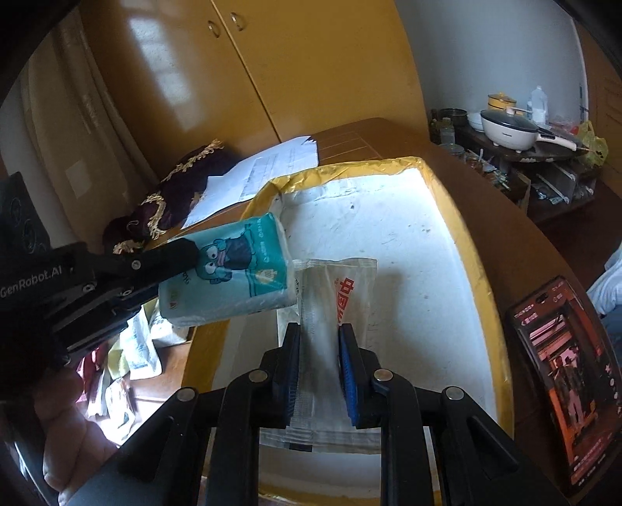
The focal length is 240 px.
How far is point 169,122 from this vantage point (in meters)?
0.494

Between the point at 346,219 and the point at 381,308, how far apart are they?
0.384 feet

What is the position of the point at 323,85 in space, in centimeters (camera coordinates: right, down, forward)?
(1.7, -46.5, 48.3)

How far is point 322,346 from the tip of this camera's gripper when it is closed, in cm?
1.7

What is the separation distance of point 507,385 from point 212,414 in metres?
0.134

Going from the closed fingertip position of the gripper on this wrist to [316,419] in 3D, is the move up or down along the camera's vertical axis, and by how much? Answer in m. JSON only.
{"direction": "down", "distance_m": 0.036}

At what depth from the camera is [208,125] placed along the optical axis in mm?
528

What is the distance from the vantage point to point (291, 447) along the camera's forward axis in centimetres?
9.1

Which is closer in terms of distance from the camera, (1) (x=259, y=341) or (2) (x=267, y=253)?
(2) (x=267, y=253)

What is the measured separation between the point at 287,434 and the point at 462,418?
0.264ft

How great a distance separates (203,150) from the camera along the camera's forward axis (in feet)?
1.694

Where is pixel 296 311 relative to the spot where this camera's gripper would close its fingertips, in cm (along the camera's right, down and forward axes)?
(-1.2, -1.2, 0.1)

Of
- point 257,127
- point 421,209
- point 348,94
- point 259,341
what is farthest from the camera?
point 257,127

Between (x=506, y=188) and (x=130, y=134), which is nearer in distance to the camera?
(x=130, y=134)

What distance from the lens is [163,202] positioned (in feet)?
1.439

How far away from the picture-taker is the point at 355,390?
0.074 metres

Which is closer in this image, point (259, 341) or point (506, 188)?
point (259, 341)

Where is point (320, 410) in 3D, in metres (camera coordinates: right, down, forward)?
(0.002, 0.068, 0.100)

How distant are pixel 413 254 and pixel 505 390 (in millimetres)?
134

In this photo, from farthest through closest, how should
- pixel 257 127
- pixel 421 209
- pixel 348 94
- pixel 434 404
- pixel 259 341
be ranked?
1. pixel 257 127
2. pixel 348 94
3. pixel 421 209
4. pixel 259 341
5. pixel 434 404

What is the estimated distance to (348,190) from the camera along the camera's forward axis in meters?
0.275

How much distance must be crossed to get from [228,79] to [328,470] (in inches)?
28.94

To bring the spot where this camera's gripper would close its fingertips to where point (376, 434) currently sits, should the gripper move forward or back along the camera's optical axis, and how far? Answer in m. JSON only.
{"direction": "back", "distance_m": 0.039}

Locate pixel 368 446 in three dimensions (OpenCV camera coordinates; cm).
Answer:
(2.4, 8.4, 8.8)

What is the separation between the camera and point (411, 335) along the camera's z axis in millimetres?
147

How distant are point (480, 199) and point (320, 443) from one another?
274 mm

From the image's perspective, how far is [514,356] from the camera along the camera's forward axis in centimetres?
11.0
